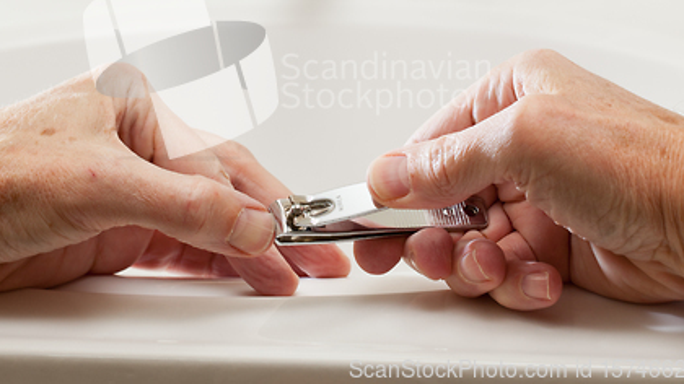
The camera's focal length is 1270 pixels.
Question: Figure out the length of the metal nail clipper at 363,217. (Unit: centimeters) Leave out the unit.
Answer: 8.9

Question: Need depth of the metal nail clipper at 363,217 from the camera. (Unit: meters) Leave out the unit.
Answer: 0.533

